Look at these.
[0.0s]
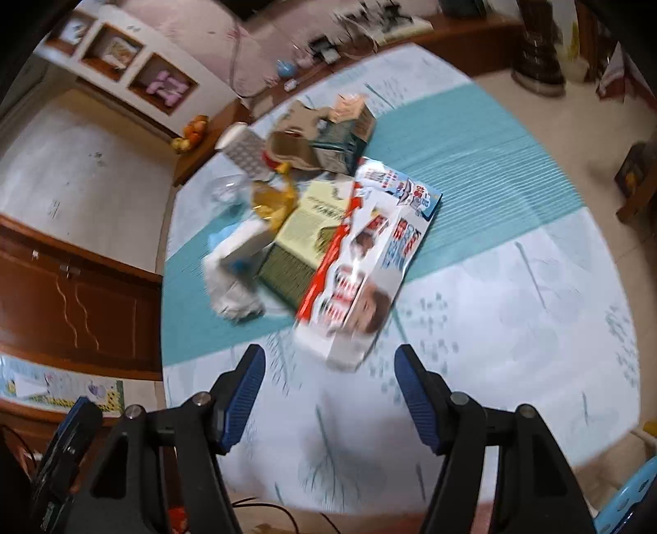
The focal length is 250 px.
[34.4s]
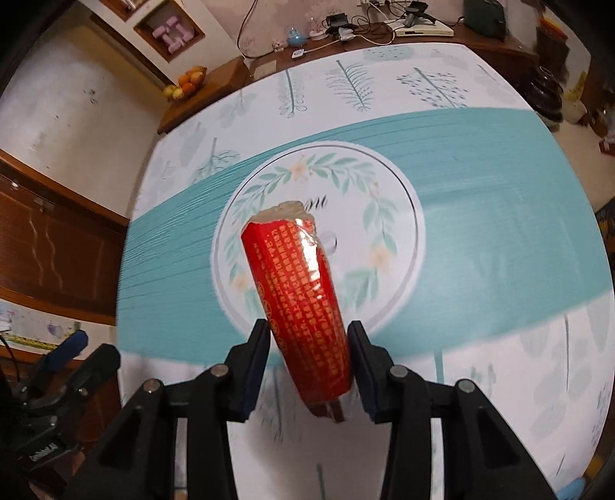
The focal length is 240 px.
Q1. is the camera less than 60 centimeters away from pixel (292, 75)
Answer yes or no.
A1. yes

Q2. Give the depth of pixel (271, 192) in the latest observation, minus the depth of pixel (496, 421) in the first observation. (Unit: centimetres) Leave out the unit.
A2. 16.4

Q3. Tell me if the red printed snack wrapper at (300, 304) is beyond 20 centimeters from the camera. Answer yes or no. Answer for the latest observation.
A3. no

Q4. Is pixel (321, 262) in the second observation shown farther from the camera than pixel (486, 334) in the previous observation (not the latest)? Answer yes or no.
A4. no

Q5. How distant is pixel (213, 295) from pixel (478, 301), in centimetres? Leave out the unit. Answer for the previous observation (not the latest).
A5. 26.2

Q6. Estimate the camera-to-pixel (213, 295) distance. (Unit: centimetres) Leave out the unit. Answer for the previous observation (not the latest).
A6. 25.9

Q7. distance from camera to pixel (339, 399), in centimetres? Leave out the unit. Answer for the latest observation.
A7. 9.1

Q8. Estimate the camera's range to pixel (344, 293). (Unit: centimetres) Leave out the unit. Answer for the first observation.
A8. 18.9

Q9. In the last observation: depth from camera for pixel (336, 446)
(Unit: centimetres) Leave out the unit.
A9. 14.3

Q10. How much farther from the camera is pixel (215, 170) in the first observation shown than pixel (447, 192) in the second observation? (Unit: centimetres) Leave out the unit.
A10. 29.7

